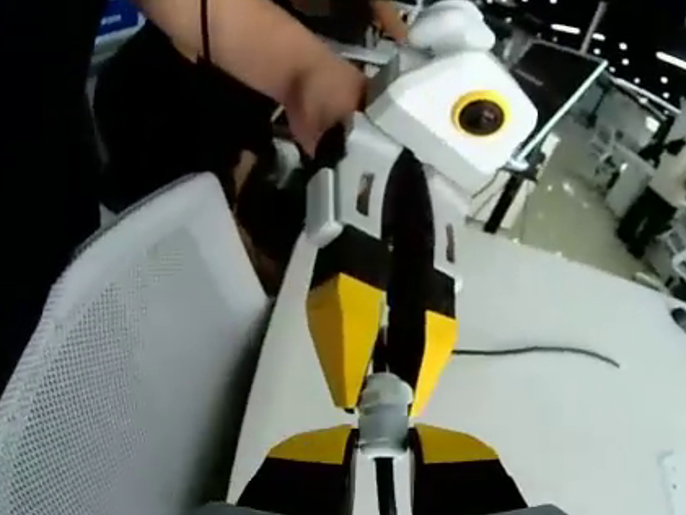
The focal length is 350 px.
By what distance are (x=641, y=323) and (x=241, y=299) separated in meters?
0.760

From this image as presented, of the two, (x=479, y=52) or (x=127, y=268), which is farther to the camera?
(x=127, y=268)

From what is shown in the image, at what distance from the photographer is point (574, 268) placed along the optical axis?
600 mm

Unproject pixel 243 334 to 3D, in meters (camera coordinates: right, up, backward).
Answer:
(-0.108, -0.083, -0.356)

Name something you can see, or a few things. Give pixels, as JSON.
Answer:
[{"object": "cable", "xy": [388, 509]}]

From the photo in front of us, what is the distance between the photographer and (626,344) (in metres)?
0.460

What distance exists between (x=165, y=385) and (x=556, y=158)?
4914 mm

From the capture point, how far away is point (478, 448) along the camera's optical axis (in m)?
0.082

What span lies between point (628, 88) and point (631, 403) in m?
5.801

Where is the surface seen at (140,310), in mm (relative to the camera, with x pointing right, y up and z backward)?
(-161, -41, -239)

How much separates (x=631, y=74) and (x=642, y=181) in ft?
8.870

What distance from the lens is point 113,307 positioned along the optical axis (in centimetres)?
21.3

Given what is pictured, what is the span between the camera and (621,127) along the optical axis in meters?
3.434

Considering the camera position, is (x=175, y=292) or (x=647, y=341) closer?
(x=175, y=292)

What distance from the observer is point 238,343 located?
1.136 feet

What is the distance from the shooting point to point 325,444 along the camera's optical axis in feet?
0.296

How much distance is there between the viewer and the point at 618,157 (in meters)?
3.086

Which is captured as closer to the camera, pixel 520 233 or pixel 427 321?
pixel 427 321
